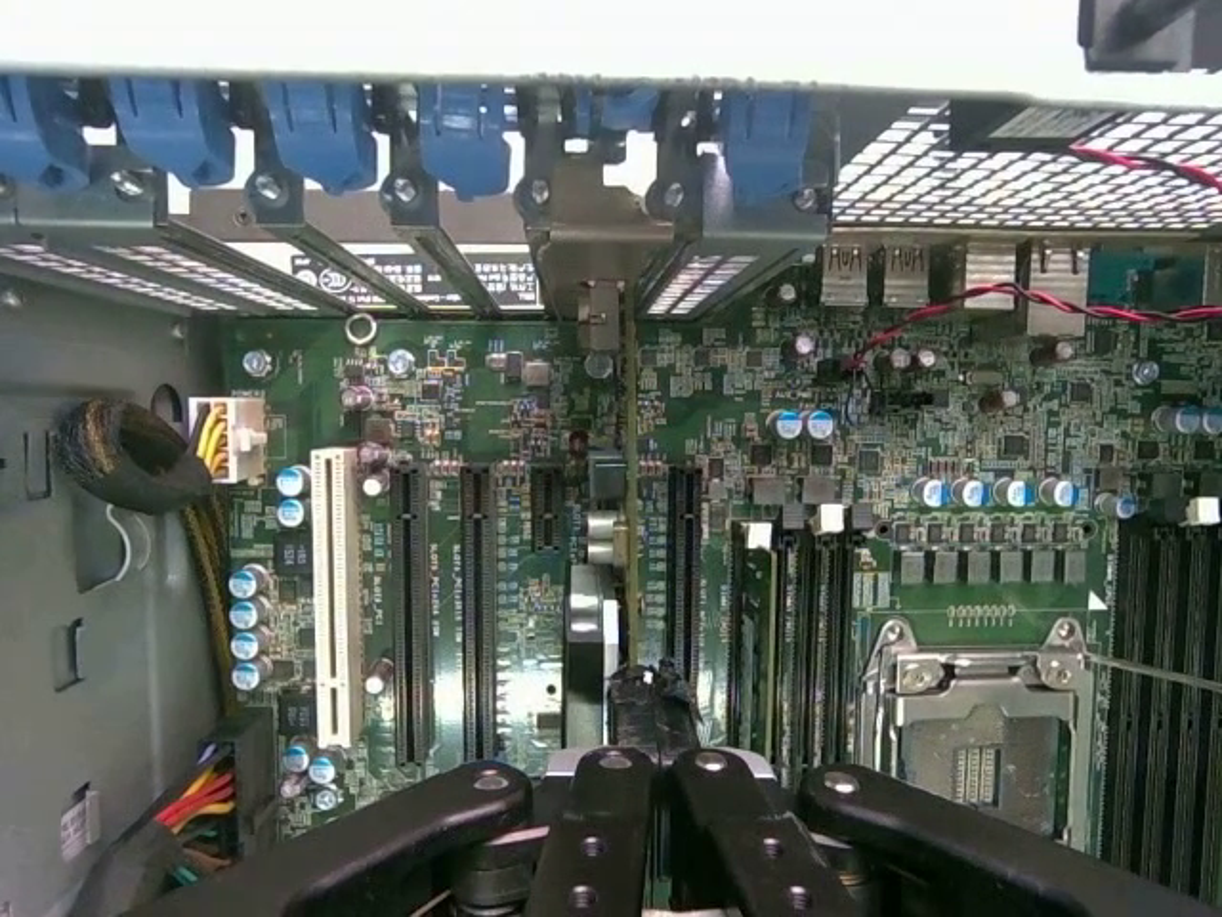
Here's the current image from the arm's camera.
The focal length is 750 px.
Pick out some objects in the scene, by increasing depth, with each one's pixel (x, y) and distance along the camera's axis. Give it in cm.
1. blue plastic latch: [182, 128]; 9.8 cm
2. blue plastic latch: [323, 134]; 9.8 cm
3. blue plastic latch: [463, 146]; 10.1 cm
4. blue plastic latch: [764, 136]; 10.2 cm
5. black cable bundle: [121, 453]; 16.1 cm
6. white expansion slot: [335, 516]; 21.2 cm
7. blue silver capacitor: [294, 480]; 21.6 cm
8. blue silver capacitor: [247, 581]; 21.6 cm
9. blue silver capacitor: [293, 512]; 21.6 cm
10. blue silver capacitor: [247, 614]; 21.7 cm
11. blue silver capacitor: [247, 675]; 21.7 cm
12. blue silver capacitor: [820, 425]; 22.1 cm
13. black expansion slot: [545, 482]; 22.5 cm
14. black expansion slot: [478, 505]; 22.5 cm
15. black expansion slot: [684, 484]; 22.5 cm
16. black memory slot: [409, 595]; 22.5 cm
17. blue silver capacitor: [1182, 419]; 22.5 cm
18. black expansion slot: [821, 677]; 23.3 cm
19. black expansion slot: [1163, 765]; 24.0 cm

